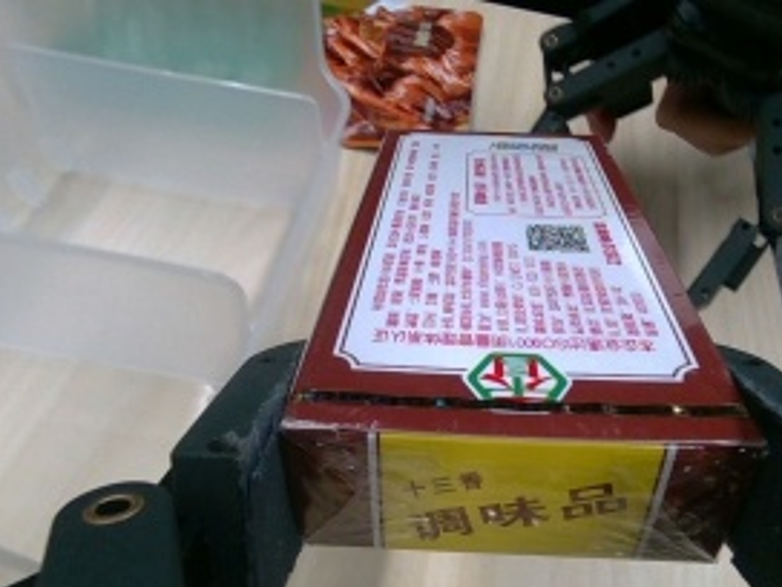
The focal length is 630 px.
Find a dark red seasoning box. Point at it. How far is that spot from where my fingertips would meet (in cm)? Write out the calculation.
Where the fingertips would meet: pixel (499, 387), depth ≈ 11.4 cm
Dark red seasoning box: pixel (516, 421), depth ≈ 7.5 cm
Forward = object depth - fingertip depth = 7.5 - 11.4 = -3.9 cm
Right of the fingertips ≈ -0.1 cm
Down from the fingertips ≈ 0.2 cm
Straight-line distance = √(forward² + right² + down²) = √((-3.9)² + (-0.1)² + 0.2²) = 3.9 cm
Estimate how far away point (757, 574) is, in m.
0.076
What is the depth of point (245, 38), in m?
0.270
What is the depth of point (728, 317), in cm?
29.2
